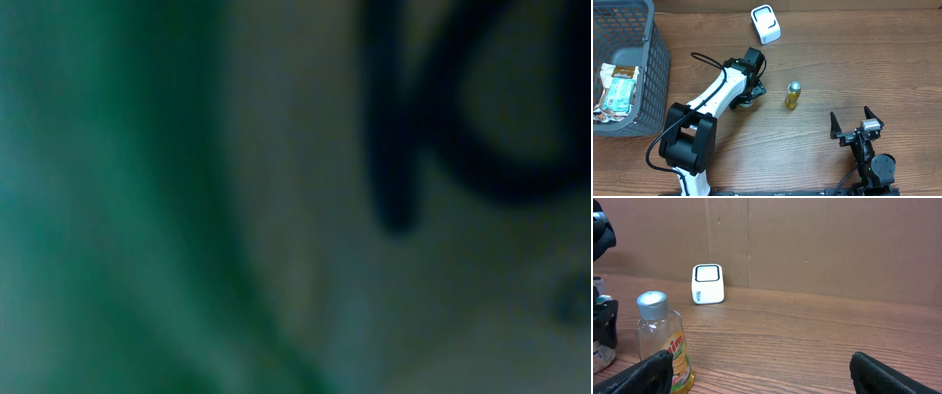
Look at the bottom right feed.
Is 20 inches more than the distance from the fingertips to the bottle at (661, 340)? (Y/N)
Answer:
Y
